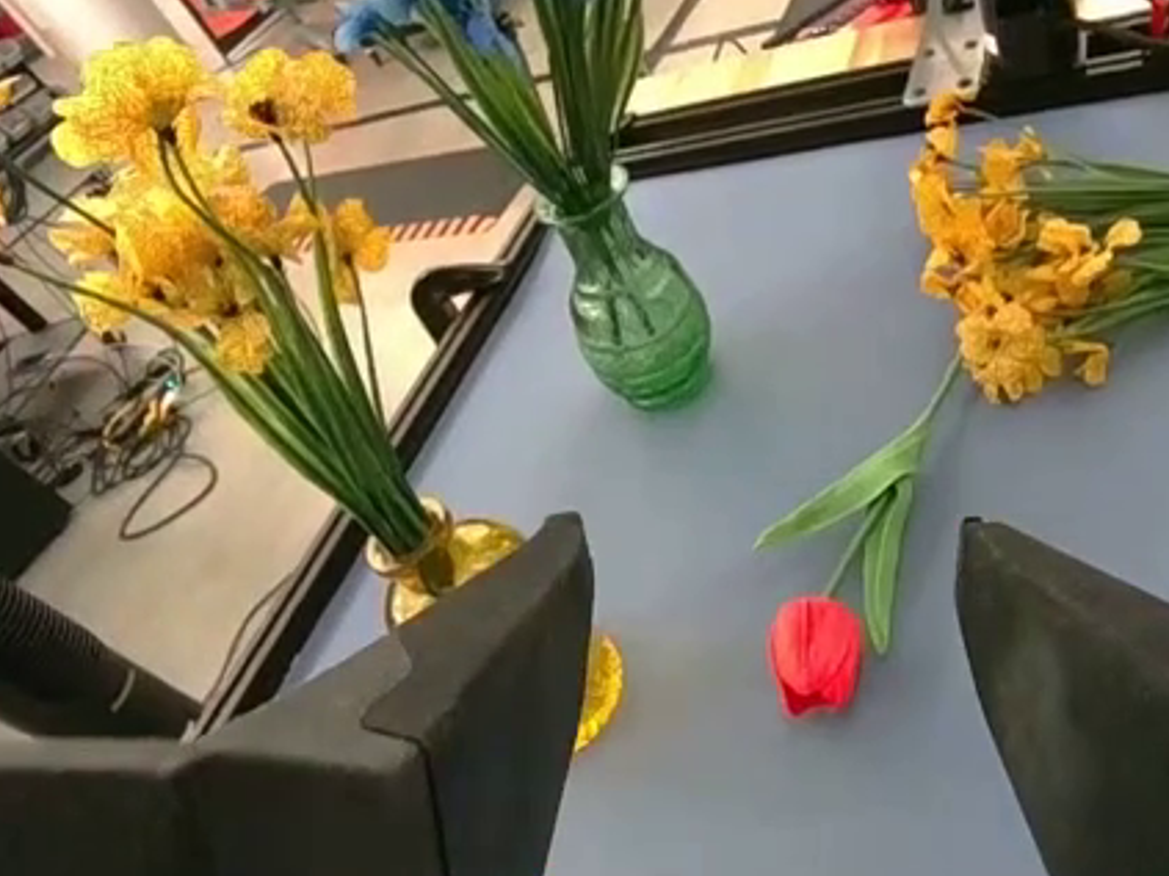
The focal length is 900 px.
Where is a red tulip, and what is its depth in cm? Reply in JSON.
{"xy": [813, 636], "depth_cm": 34.1}
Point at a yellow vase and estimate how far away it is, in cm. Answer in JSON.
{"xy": [462, 545], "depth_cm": 33.1}
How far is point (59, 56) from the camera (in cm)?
421.5
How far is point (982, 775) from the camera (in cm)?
31.3
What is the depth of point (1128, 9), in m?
0.576
